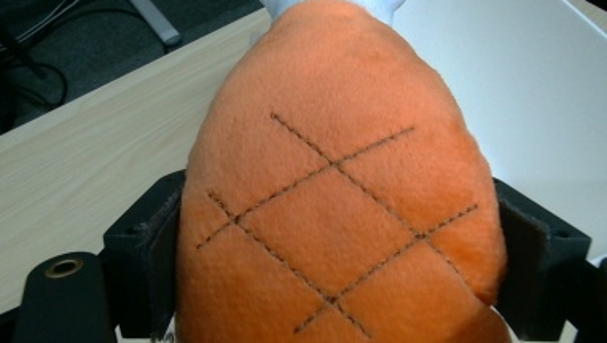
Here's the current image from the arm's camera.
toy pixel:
(340,208)
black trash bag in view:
Nope.
